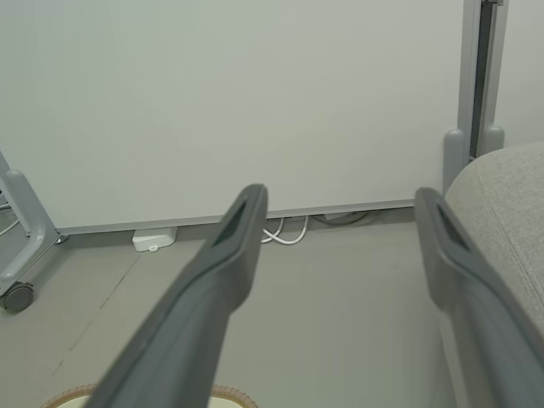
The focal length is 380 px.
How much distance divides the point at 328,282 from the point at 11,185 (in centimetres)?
73.6

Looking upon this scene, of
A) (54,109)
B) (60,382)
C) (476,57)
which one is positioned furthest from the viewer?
(54,109)

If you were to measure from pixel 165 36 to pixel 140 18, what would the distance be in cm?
4.9

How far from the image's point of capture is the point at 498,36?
58.2 centimetres

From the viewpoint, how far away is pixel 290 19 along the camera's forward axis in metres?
0.64

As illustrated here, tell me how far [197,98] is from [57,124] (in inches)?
11.97

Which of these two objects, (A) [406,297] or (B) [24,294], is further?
(B) [24,294]

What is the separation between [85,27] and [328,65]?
43.6 cm

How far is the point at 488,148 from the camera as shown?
69.6 centimetres

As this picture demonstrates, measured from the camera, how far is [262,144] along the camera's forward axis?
0.78 meters

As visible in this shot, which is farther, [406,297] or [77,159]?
[77,159]

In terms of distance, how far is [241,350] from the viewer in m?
0.69

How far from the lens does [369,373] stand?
587 millimetres

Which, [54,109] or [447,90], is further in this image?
[54,109]

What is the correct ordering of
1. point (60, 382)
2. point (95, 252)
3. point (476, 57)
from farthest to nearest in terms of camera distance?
point (95, 252) → point (60, 382) → point (476, 57)

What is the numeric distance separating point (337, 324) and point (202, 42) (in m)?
0.56

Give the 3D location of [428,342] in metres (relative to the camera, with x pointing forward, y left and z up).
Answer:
(0.602, -0.258, -0.232)

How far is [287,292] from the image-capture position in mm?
772

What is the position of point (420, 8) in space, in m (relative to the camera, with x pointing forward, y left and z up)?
(0.584, -0.248, 0.334)

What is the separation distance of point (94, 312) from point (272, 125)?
527 mm

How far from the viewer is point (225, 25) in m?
0.66

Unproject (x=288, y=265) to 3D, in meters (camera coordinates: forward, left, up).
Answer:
(0.835, -0.038, -0.133)

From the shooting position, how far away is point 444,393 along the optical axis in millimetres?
529
